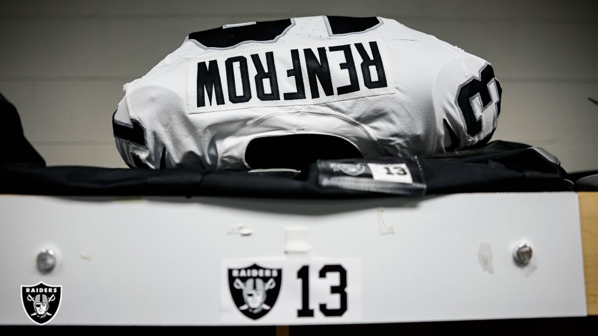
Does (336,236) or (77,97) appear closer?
(336,236)

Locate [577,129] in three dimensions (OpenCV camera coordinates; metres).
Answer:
(0.86, -0.12, 1.18)

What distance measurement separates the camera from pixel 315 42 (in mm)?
542

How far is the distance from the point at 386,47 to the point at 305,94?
0.13 m

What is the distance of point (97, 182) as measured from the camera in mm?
413

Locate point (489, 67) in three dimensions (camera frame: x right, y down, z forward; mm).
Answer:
(276, -146, 551)

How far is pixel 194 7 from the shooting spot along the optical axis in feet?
3.80

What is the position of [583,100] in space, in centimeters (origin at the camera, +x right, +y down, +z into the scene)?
(89, -21, 118)

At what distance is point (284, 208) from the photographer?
42 centimetres

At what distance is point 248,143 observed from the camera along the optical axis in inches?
20.7

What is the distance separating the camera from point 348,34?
0.55 metres

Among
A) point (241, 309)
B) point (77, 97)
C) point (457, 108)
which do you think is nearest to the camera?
point (241, 309)

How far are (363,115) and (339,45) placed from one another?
109mm

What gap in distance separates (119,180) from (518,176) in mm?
442

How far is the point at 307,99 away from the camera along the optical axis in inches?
20.2

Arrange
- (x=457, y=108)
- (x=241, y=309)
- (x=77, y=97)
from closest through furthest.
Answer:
(x=241, y=309)
(x=457, y=108)
(x=77, y=97)

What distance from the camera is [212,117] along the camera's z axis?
0.50 metres

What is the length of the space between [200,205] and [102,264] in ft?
0.40

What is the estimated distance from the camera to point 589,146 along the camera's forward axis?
3.87ft

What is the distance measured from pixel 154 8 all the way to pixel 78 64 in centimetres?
29

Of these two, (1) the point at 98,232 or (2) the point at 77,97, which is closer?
(1) the point at 98,232

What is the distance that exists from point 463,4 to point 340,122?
93 centimetres

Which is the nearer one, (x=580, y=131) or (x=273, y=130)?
(x=273, y=130)
